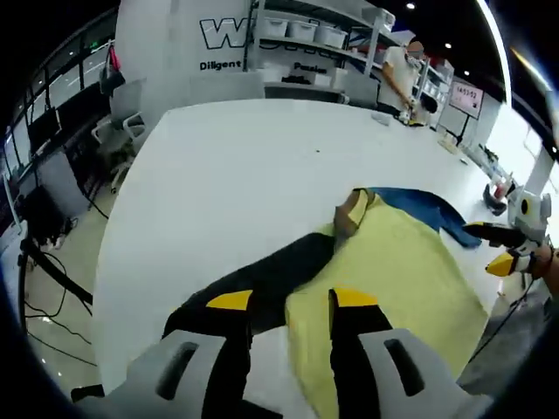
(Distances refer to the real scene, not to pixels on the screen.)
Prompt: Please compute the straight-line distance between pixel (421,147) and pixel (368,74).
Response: 1914 mm

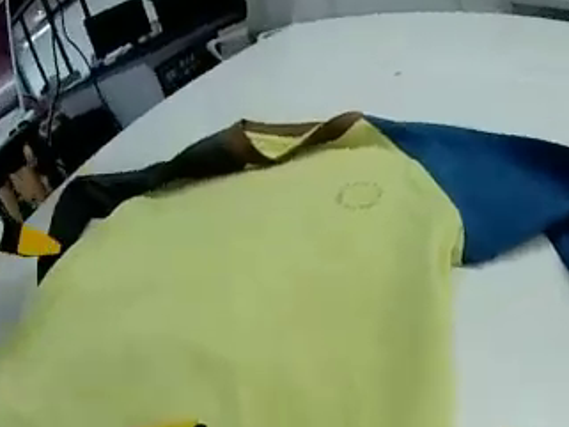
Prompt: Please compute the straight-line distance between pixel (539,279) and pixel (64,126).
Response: 2979 mm

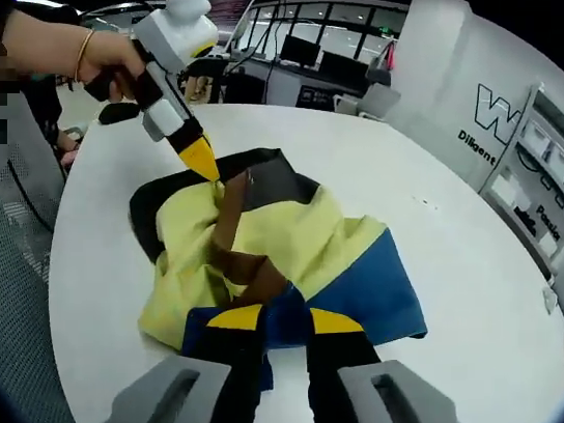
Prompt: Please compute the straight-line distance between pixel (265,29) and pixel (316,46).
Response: 3205 mm

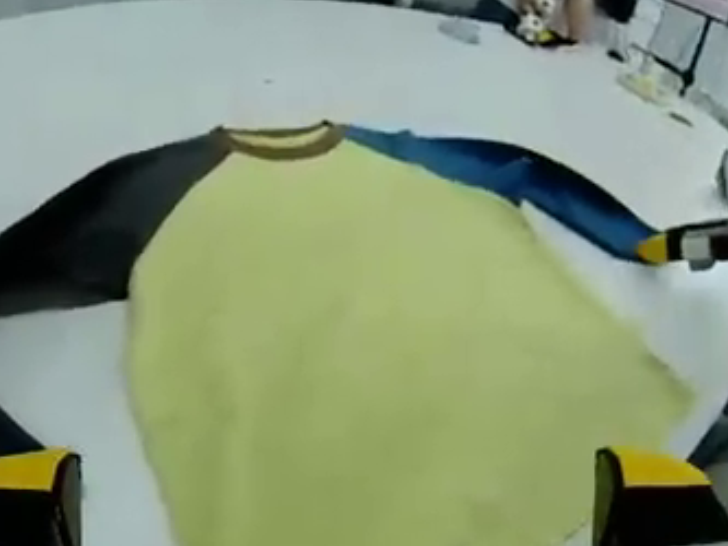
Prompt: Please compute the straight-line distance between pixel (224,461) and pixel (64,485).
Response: 136 mm

